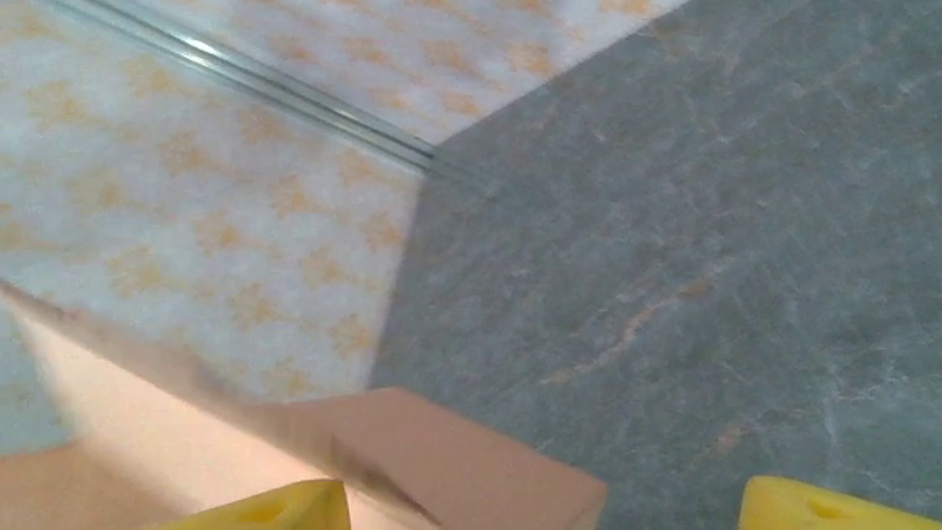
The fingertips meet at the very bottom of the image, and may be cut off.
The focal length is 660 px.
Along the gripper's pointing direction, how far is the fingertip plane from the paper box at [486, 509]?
0.080 m
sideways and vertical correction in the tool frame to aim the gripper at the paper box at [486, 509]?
left: 0.017 m; down: 0.085 m
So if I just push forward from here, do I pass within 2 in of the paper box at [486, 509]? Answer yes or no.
no
